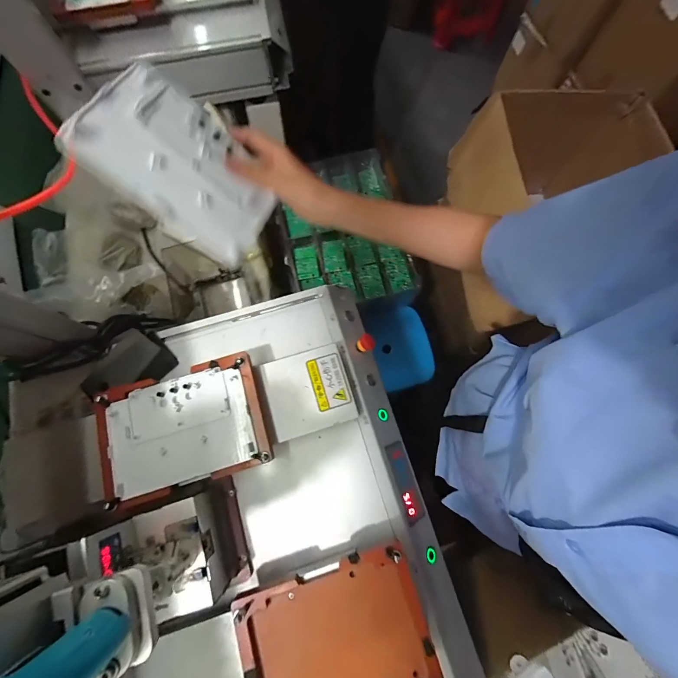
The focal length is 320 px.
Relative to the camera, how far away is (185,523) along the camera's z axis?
0.398 meters

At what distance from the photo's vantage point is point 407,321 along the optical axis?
100.5cm

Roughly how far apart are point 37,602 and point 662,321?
46.7cm

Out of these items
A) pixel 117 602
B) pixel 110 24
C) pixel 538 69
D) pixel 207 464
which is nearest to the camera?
pixel 117 602

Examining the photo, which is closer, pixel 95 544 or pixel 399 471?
pixel 95 544

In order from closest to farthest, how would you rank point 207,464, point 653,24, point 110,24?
point 207,464
point 110,24
point 653,24

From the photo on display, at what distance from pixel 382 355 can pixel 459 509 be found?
504 mm

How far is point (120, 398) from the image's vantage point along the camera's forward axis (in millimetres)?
450

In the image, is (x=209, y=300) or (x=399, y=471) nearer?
(x=399, y=471)

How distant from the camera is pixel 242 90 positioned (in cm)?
78.1

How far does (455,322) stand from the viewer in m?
1.143

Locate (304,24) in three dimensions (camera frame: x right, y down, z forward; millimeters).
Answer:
(-123, -1125, 1151)

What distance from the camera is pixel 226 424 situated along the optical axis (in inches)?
17.45

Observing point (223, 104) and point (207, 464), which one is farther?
point (223, 104)

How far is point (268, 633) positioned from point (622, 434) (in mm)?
431

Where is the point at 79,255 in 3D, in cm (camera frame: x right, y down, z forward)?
(-58.2, -18.6, 72.2)

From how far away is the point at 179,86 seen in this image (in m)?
0.726

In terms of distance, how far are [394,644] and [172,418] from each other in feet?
1.304

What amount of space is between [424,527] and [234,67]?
100.0 centimetres

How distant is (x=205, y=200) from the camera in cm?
36.9

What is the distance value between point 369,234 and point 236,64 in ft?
2.033

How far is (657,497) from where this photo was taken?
7.52 inches

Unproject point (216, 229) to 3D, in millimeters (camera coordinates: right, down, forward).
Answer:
(-145, -130, 381)
